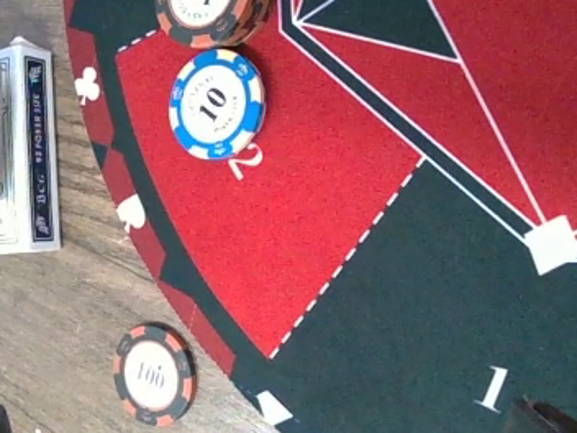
Operator: Say which is more distant from the camera: the point at (210,191) or the point at (441,36).
Robot: the point at (210,191)
Operator: What depth would a depth sensor at the camera report for the point at (222,161)? No need to be exact.
Robot: 9 in
Operator: depth of the point at (204,217)
No need to be exact.
Robot: 9 in
